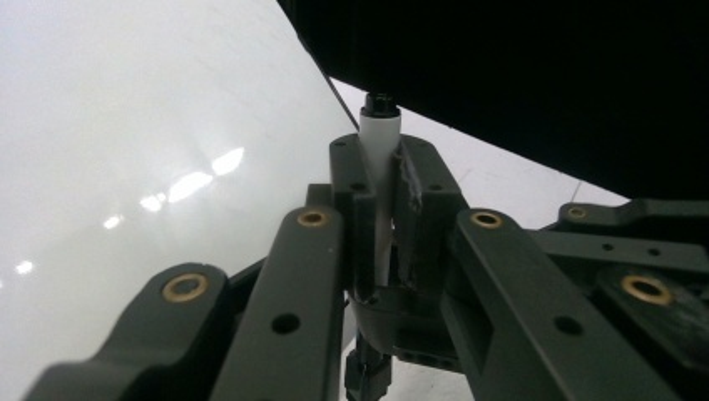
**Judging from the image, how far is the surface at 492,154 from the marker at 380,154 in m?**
My estimate is 0.314 m.

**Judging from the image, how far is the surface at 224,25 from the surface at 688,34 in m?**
My estimate is 0.723 m.

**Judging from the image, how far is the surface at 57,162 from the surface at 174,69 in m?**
My estimate is 0.069 m.

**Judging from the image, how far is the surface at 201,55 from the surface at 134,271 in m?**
My estimate is 0.114 m.

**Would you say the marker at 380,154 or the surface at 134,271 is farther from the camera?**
That's the surface at 134,271.

